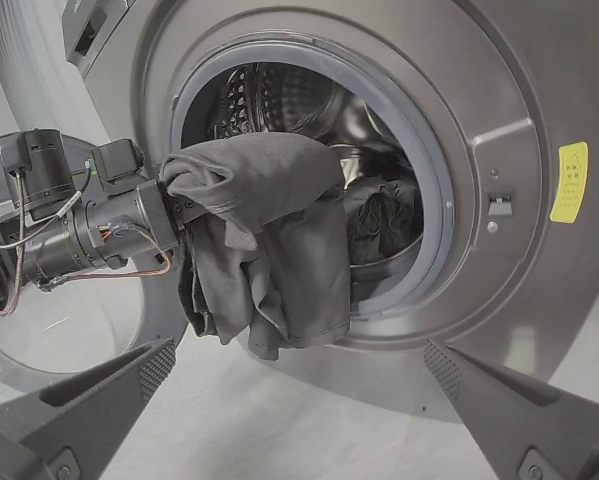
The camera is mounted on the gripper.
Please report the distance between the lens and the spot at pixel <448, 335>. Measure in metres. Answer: 0.260 metres
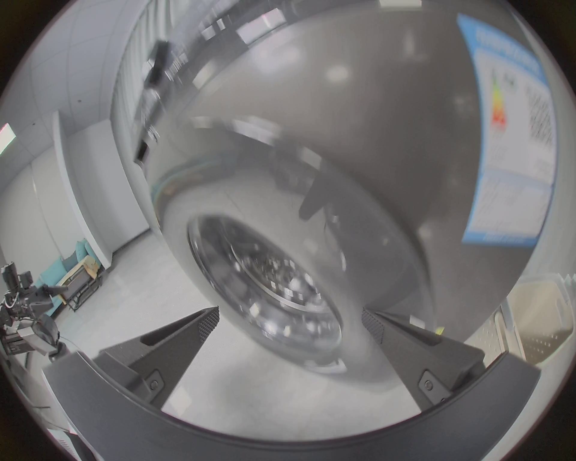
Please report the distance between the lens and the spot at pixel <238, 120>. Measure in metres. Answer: 0.073 metres
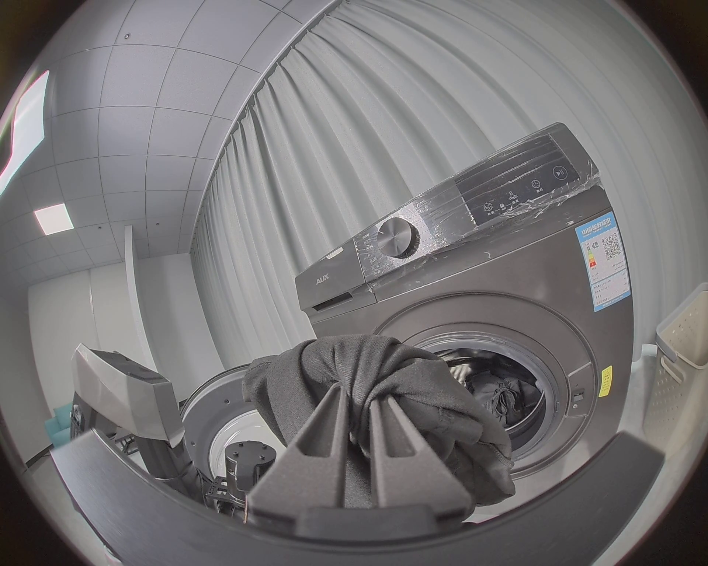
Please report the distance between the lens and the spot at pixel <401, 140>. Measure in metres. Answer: 0.712 metres
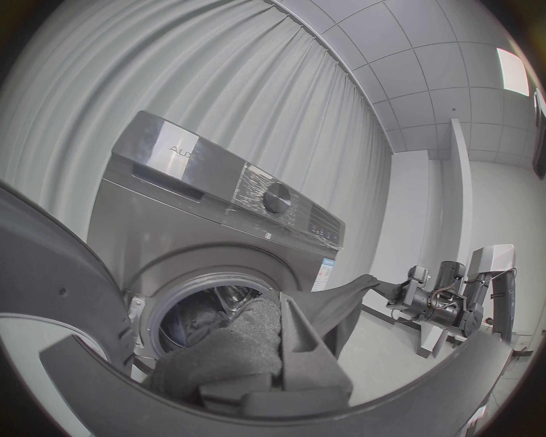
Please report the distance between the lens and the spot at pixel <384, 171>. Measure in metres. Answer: 1.974 metres
